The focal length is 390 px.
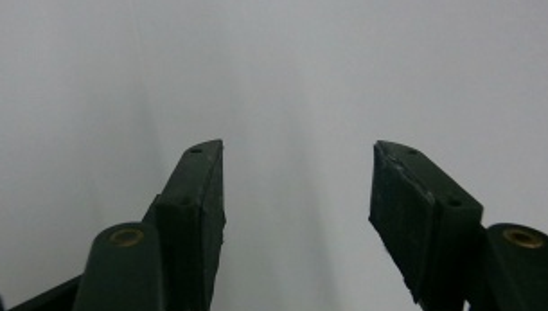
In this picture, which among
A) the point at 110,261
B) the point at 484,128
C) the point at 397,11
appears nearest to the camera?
the point at 110,261

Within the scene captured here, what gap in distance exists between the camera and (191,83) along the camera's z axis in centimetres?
16.2

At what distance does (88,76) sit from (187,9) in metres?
0.051

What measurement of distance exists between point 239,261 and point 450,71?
184 mm

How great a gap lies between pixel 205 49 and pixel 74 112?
59 mm

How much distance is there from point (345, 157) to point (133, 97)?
0.105 meters

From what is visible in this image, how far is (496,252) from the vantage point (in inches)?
2.59

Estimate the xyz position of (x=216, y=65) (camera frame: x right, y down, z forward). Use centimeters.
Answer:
(-2.5, -3.9, 16.8)

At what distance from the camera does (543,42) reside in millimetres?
322

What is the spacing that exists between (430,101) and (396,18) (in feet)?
0.176

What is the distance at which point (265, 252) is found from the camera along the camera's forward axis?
16.8 cm

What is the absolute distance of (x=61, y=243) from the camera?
131mm

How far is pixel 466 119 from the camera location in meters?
0.254

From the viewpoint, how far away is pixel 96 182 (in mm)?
138

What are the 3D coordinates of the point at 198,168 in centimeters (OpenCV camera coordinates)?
(-1.7, 0.3, 8.6)

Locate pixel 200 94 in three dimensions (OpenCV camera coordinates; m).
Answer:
(-0.031, -0.026, 0.163)

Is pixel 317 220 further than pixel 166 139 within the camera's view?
Yes

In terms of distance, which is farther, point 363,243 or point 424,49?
point 424,49

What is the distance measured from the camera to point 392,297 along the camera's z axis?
20.2cm

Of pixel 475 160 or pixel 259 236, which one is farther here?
pixel 475 160

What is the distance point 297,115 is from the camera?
18.6 centimetres

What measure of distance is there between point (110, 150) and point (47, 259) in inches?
1.65

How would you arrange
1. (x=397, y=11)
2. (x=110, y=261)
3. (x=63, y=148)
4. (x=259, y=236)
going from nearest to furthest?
(x=110, y=261), (x=63, y=148), (x=259, y=236), (x=397, y=11)
